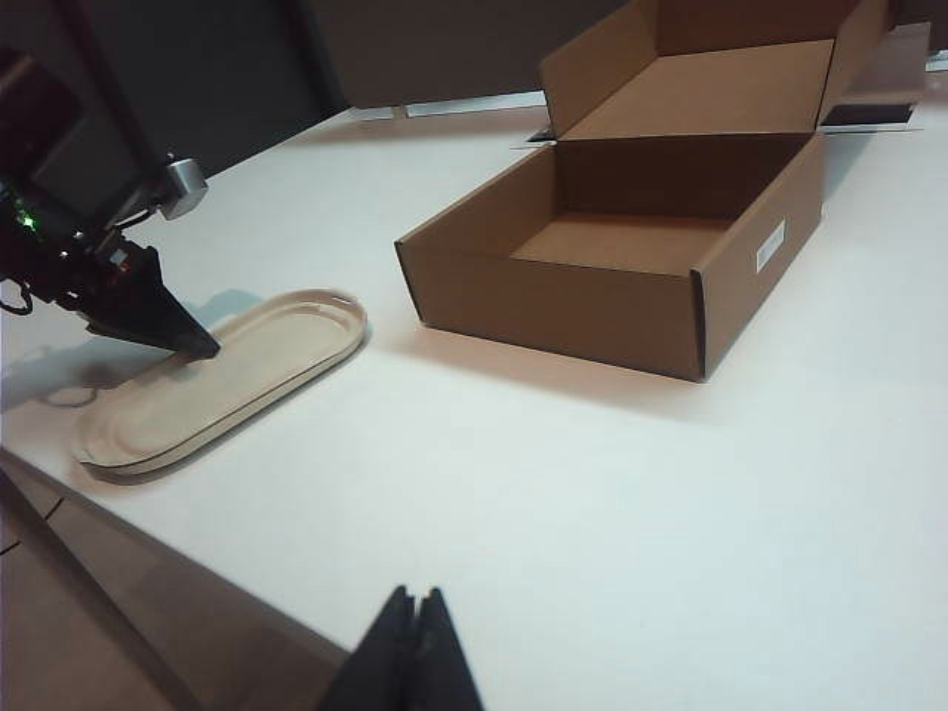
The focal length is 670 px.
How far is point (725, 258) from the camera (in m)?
0.318
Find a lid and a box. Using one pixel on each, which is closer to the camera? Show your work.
Lid: at (667, 67), depth ≈ 59.4 cm
Box: at (630, 245), depth ≈ 47.8 cm
Compare the depths: 47.8 < 59.4
Answer: box
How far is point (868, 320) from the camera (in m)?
0.349
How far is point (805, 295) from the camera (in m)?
0.381
